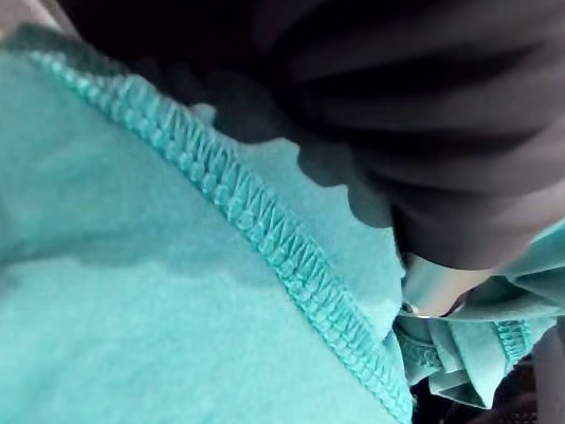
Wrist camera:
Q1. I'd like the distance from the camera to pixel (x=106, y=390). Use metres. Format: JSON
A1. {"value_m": 0.050}

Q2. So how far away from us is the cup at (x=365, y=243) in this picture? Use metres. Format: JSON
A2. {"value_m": null}

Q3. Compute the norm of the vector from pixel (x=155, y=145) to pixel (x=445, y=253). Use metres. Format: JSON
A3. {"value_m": 0.064}

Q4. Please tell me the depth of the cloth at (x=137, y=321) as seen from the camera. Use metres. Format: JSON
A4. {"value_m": 0.053}

